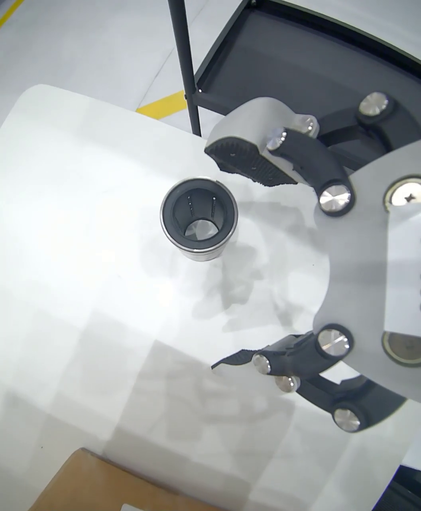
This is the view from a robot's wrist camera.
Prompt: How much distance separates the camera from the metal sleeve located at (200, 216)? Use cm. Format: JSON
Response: {"estimate_cm": 17.9}

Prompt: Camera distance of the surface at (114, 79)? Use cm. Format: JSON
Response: {"estimate_cm": 94.0}

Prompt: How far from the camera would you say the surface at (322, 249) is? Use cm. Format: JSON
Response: {"estimate_cm": 18.8}

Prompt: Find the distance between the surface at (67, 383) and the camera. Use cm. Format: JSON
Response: {"estimate_cm": 18.5}

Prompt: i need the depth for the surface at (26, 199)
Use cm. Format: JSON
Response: {"estimate_cm": 19.7}

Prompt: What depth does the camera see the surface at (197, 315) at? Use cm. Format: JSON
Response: {"estimate_cm": 18.8}

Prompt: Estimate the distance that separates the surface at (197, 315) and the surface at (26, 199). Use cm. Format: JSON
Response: {"estimate_cm": 22.8}

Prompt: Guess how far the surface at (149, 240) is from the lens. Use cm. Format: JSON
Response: {"estimate_cm": 19.2}

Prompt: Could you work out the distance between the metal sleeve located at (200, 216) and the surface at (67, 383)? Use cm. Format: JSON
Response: {"estimate_cm": 21.9}

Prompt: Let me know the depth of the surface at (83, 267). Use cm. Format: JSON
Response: {"estimate_cm": 19.2}

